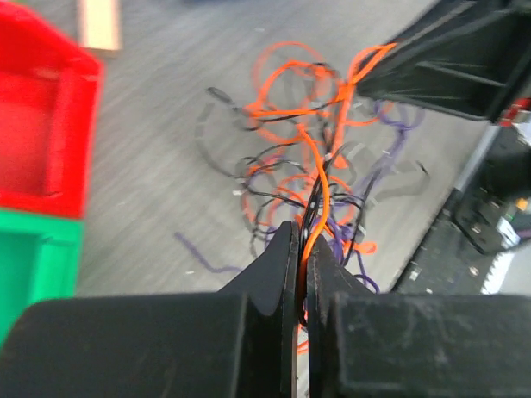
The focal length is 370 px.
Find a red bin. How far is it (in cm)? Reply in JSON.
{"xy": [22, 75], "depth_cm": 27.8}
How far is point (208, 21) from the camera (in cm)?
36.0
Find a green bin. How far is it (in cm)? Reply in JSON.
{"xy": [13, 251], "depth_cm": 25.9}
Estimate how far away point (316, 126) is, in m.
0.395
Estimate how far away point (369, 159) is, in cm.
42.4
